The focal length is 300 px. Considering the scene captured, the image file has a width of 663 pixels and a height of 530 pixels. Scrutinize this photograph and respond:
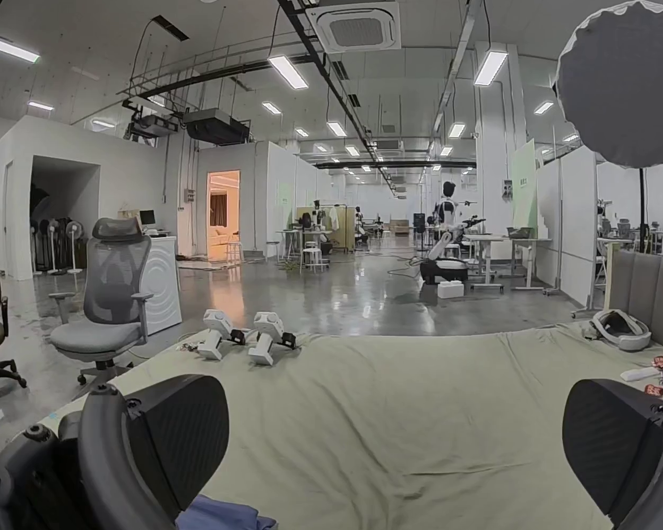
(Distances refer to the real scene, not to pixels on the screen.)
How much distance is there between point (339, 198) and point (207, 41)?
17.103ft

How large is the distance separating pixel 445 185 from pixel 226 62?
19.107ft

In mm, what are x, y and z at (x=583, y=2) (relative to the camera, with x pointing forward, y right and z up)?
(2426, 4013, 4502)

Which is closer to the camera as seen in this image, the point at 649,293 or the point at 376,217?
the point at 649,293

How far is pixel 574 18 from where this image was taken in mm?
2894

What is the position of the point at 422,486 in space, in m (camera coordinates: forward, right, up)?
(0.458, 0.144, -0.427)

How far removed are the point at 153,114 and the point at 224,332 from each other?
712.8cm

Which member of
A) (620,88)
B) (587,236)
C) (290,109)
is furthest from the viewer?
(290,109)

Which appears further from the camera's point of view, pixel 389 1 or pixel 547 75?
pixel 547 75

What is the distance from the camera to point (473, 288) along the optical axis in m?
3.888

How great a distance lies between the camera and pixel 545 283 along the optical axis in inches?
139.88

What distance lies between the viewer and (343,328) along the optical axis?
287.7 cm

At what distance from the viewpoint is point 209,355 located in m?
1.078

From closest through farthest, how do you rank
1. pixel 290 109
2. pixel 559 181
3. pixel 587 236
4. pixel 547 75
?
pixel 587 236 < pixel 559 181 < pixel 547 75 < pixel 290 109

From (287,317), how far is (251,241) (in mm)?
4436

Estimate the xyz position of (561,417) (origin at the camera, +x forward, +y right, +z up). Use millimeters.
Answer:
(539, 540, -407)

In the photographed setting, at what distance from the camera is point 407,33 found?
498.2cm

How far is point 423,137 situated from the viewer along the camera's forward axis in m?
7.261

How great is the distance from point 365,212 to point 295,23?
508.6cm

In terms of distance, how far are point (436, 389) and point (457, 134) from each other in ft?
24.042

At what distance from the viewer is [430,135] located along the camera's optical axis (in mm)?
7249

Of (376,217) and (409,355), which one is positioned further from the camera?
(376,217)

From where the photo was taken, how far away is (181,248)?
709.8cm
